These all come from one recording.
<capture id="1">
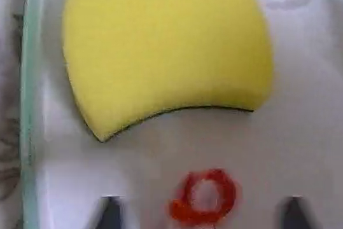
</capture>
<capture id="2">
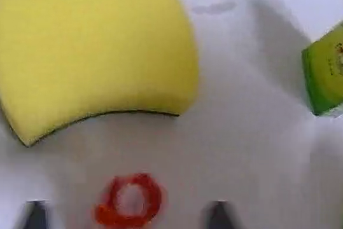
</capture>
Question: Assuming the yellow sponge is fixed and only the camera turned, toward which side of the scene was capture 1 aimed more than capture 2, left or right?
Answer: left

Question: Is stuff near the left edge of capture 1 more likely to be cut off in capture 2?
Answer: yes

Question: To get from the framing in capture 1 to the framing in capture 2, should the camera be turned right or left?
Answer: right

